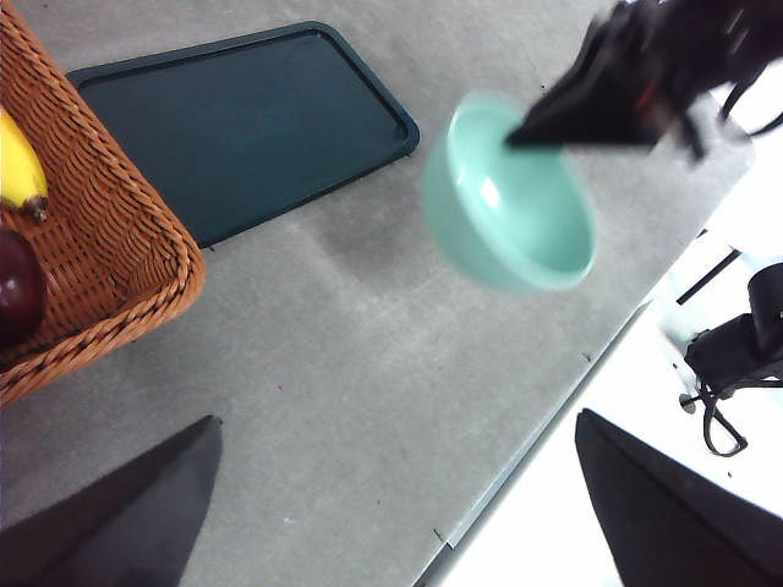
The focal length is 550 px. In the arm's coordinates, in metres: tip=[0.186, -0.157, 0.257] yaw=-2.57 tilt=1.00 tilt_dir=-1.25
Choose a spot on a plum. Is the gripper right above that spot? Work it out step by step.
Plum: at (15, 287)
Spot straight below the gripper: (248, 575)
Error right in the picture ≈ -0.139 m
Error up in the picture ≈ 0.112 m
Picture right, in the arm's axes = (cos(yaw), sin(yaw)) = (cos(-2.57), sin(-2.57)) = (-0.841, -0.541)
Picture up, in the arm's axes = (-sin(yaw), cos(yaw)) = (0.541, -0.841)
Move = error right · picture right + error up · picture up = -0.139 · (-0.841, -0.541) + 0.112 · (0.541, -0.841) = (0.177, -0.019) m
Goal = tip + move = (0.186, -0.157) + (0.177, -0.019) = (0.363, -0.176) m
Distance to move = √(0.177² + (-0.019)²) = 0.178 m
Lined up (within 0.02 m)? 0.178 ≥ 0.02, so no
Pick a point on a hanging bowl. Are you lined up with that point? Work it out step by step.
Hanging bowl: at (508, 197)
Spot straight below the gripper: (248, 575)
Error right in the picture ≈ 0.138 m
Error up in the picture ≈ 0.242 m
Picture right, in the arm's axes = (cos(yaw), sin(yaw)) = (cos(-2.57), sin(-2.57)) = (-0.841, -0.541)
Picture up, in the arm's axes = (-sin(yaw), cos(yaw)) = (0.541, -0.841)
Move = error right · picture right + error up · picture up = 0.138 · (-0.841, -0.541) + 0.242 · (0.541, -0.841) = (0.015, -0.278) m
Goal = tip + move = (0.186, -0.157) + (0.015, -0.278) = (0.201, -0.435) m
Distance to move = √(0.015² + (-0.278)²) = 0.278 m
Lined up (within 0.02 m)? 0.278 ≥ 0.02, so no
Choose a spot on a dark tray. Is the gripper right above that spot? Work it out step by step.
Dark tray: at (246, 122)
Spot straight below the gripper: (248, 575)
Error right in the picture ≈ -0.053 m
Error up in the picture ≈ 0.328 m
Picture right, in the arm's axes = (cos(yaw), sin(yaw)) = (cos(-2.57), sin(-2.57)) = (-0.841, -0.541)
Picture up, in the arm's axes = (-sin(yaw), cos(yaw)) = (0.541, -0.841)
Move = error right · picture right + error up · picture up = -0.053 · (-0.841, -0.541) + 0.328 · (0.541, -0.841) = (0.222, -0.247) m
Goal = tip + move = (0.186, -0.157) + (0.222, -0.247) = (0.408, -0.404) m
Distance to move = √(0.222² + (-0.247)²) = 0.332 m
Lined up (within 0.02 m)? 0.332 ≥ 0.02, so no
